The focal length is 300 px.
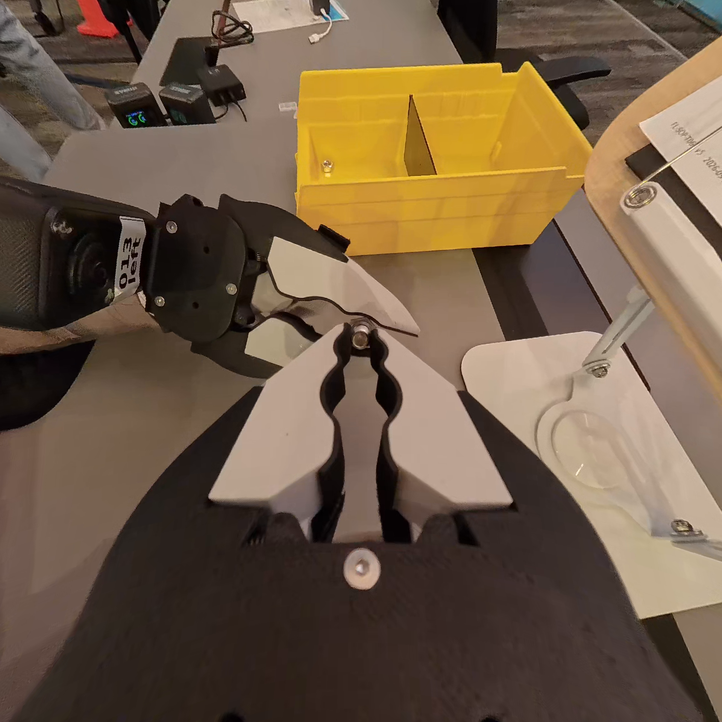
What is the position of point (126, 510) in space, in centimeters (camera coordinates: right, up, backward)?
(-18.9, -12.1, -24.5)

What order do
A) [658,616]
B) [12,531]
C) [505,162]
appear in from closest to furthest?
[658,616], [12,531], [505,162]

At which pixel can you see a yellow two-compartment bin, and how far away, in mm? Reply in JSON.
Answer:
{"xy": [430, 203], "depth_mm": 302}

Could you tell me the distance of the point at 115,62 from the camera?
7.152ft

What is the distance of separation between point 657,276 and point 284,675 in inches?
7.87

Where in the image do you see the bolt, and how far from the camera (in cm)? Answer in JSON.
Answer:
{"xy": [360, 339], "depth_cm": 13.7}

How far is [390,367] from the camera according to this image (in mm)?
106

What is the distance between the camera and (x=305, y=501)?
2.67 inches

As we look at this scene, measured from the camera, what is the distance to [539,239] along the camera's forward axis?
381 millimetres

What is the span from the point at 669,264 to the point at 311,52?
0.97 metres

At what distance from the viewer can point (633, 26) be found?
2.42m

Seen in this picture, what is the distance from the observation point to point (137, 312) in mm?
255

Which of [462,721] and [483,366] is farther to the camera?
[483,366]

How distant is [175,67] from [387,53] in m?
0.50

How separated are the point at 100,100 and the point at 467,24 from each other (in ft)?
7.75

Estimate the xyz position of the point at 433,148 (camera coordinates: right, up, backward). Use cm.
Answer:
(10.5, 30.9, -44.0)

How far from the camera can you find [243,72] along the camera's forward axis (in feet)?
2.28

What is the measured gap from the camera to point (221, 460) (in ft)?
0.23
